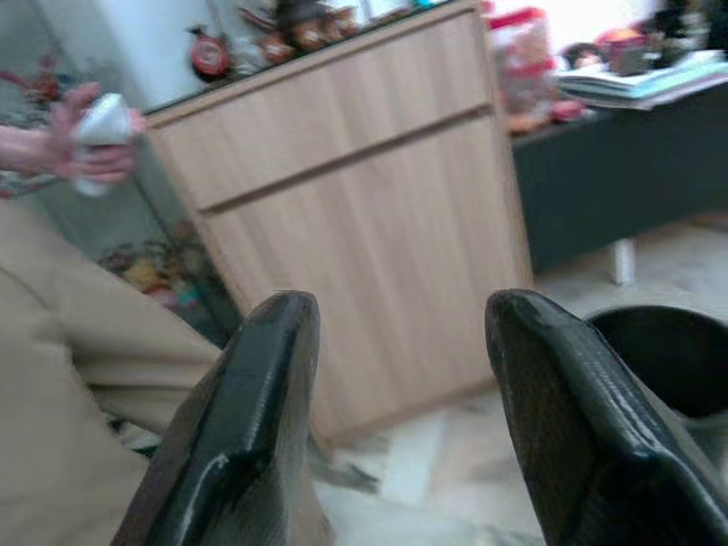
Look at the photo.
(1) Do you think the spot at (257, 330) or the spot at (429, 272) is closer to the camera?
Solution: Going with the spot at (257, 330).
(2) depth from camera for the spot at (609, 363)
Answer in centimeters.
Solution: The spot at (609, 363) sits about 6.6 cm away.
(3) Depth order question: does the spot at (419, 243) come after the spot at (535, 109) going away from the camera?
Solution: no
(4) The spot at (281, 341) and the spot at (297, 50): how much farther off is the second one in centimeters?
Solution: 67.7 cm, approximately.
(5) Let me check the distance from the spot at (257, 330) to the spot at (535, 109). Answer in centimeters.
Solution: I get 111.6 cm.
